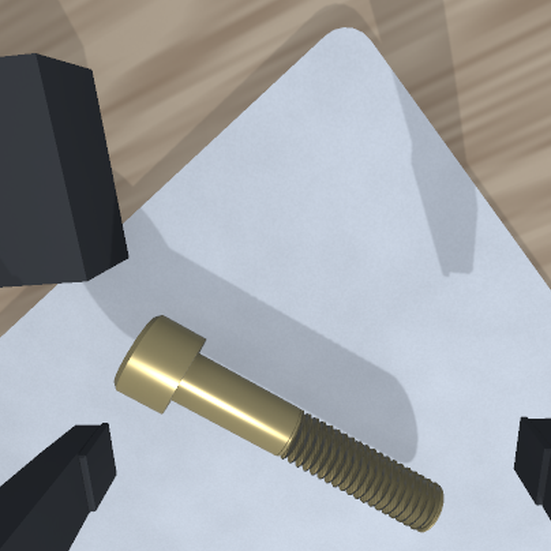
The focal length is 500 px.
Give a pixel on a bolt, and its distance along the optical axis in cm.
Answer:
(270,423), 14.0 cm

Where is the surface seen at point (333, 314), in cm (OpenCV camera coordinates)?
(1.8, 1.2, 15.0)

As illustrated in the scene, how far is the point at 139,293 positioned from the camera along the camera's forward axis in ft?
0.511

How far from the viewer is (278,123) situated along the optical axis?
138 millimetres

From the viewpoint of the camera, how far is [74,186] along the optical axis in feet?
0.413

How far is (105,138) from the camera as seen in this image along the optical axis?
0.475 feet

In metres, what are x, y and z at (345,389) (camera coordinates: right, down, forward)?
(0.022, 0.036, 0.156)

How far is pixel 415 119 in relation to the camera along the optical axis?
0.134 meters

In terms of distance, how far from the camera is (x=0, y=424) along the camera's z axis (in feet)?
0.570

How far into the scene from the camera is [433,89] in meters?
0.134

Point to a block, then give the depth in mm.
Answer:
(22, 171), 122 mm

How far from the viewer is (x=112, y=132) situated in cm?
14.7
